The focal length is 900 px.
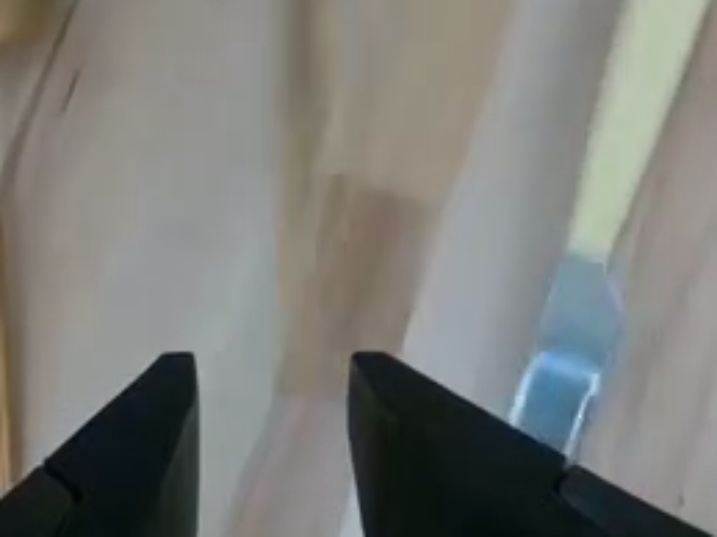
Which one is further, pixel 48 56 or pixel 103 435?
pixel 48 56

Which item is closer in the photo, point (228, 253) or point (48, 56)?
point (228, 253)

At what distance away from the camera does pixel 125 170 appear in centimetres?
25.1

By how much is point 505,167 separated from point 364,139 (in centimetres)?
3.7

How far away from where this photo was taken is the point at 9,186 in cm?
25.7

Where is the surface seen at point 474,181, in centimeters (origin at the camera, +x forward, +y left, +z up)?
(23.2, -2.8, 2.2)

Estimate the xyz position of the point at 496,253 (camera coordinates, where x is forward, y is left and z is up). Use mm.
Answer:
(226, -32, 4)

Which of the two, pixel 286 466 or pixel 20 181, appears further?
pixel 20 181

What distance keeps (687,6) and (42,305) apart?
184mm

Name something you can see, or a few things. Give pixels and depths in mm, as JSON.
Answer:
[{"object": "knife", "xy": [627, 120], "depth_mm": 229}]

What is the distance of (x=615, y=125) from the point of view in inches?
9.03

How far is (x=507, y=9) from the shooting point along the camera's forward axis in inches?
9.56

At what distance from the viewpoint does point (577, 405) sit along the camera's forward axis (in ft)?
0.702

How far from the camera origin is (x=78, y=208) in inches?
9.85

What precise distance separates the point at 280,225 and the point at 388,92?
1.79 inches

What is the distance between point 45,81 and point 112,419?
0.209 metres

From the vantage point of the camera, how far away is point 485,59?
0.788 feet

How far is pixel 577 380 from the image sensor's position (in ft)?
0.707
